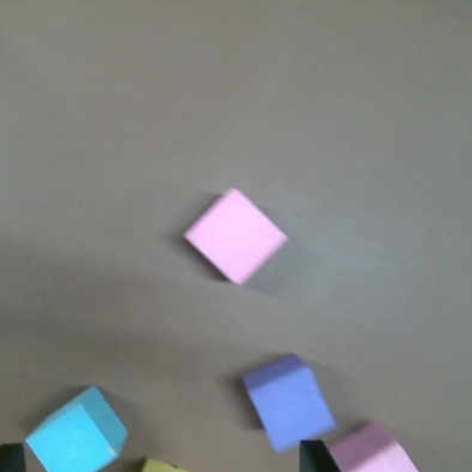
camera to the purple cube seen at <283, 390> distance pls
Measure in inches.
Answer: 16.0 in, roughly.
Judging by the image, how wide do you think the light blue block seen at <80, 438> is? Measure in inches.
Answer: That'd be about 3.0 in.
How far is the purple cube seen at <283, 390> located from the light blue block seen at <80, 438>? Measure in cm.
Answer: That's roughly 18.2 cm.
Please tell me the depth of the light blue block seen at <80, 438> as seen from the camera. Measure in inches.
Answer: The camera is 15.9 in from the light blue block seen at <80, 438>.
